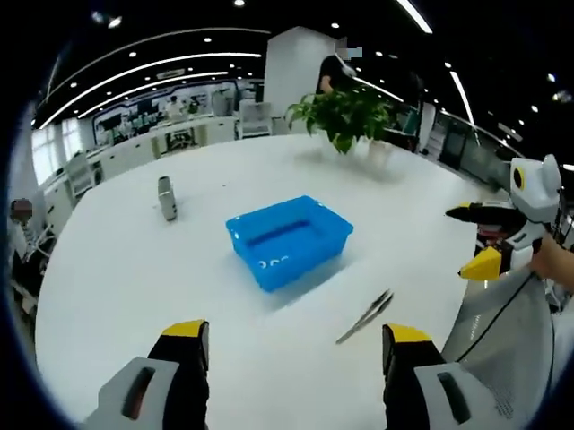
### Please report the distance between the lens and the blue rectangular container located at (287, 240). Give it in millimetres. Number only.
335

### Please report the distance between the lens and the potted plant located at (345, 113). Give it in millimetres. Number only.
505

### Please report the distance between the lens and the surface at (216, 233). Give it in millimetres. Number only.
336

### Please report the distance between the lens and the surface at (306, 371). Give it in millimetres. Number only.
171

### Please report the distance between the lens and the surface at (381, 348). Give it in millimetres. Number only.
192

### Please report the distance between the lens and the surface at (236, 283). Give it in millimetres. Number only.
257

